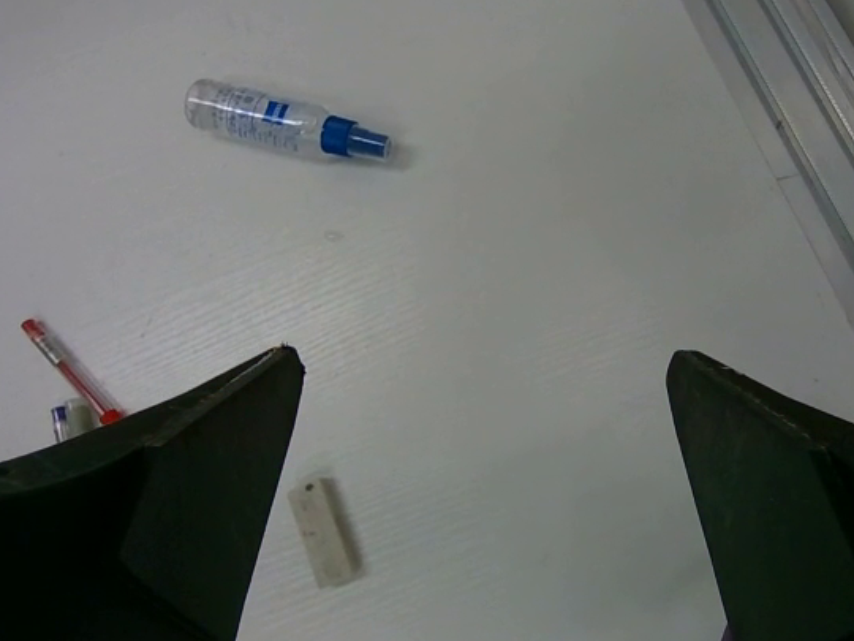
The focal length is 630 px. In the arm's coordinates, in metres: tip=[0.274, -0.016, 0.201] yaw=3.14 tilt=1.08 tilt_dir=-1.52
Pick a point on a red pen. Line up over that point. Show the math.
Red pen: at (48, 345)
Spot straight below the gripper: (522, 392)
Offset right in the picture ≈ -0.289 m
Offset up in the picture ≈ 0.030 m
Picture right, in the arm's axes = (cos(yaw), sin(yaw)) = (cos(3.14), sin(3.14)) = (-1.000, 0.002)
Picture up, in the arm's axes = (-sin(yaw), cos(yaw)) = (-0.002, -1.000)
Move = offset right × picture right + offset up × picture up = -0.289 × (-1.000, 0.002) + 0.030 × (-0.002, -1.000) = (0.289, -0.031) m
Target = tip + move = (0.274, -0.016) + (0.289, -0.031) = (0.563, -0.047) m
Length of the move = √(0.289² + (-0.031)²) = 0.291 m
Lined up to begin with (within 0.02 m)? 0.291 ≥ 0.02, so no
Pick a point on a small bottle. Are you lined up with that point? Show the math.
Small bottle: at (241, 113)
Spot straight below the gripper: (522, 392)
Offset right in the picture ≈ -0.162 m
Offset up in the picture ≈ 0.164 m
Picture right, in the arm's axes = (cos(yaw), sin(yaw)) = (cos(3.14), sin(3.14)) = (-1.000, 0.002)
Picture up, in the arm's axes = (-sin(yaw), cos(yaw)) = (-0.002, -1.000)
Move = offset right × picture right + offset up × picture up = -0.162 × (-1.000, 0.002) + 0.164 × (-0.002, -1.000) = (0.162, -0.164) m
Target = tip + move = (0.274, -0.016) + (0.162, -0.164) = (0.436, -0.180) m
Length of the move = √(0.162² + (-0.164)²) = 0.231 m
Lined up (within 0.02 m)? 0.231 ≥ 0.02, so no
